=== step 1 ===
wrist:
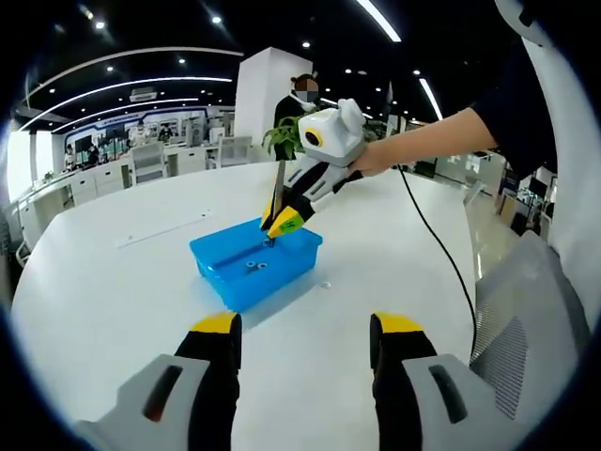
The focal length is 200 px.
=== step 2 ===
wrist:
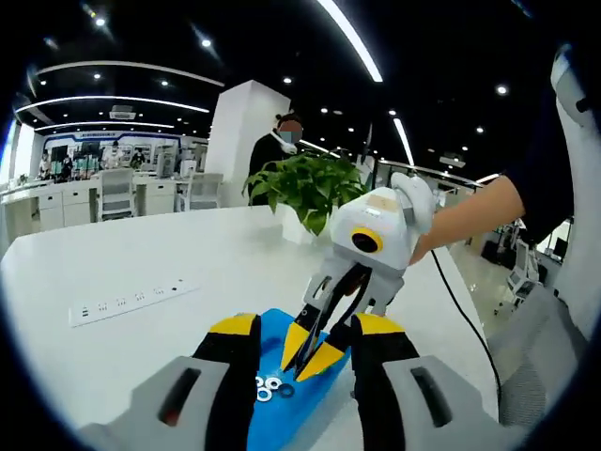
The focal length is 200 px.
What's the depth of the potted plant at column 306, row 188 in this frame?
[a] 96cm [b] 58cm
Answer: b
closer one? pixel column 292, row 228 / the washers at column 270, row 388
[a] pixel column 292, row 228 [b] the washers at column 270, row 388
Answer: b
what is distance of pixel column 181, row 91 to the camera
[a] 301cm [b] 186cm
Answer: a
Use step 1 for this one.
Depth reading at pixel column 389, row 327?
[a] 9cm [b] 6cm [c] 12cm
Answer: a
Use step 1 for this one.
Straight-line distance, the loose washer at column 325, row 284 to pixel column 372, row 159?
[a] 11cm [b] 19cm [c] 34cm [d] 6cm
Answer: b
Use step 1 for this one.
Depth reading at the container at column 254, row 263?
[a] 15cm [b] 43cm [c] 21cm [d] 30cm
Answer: d
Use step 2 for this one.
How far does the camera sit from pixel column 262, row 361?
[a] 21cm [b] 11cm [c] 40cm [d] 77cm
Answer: a
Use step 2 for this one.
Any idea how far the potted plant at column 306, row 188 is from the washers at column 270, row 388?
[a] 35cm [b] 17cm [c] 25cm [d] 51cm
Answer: d
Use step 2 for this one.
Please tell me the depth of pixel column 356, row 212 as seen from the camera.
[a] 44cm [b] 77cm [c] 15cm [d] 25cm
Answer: c
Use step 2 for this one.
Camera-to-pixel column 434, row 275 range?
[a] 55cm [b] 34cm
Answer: a
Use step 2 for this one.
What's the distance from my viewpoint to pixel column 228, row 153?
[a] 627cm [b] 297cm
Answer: b
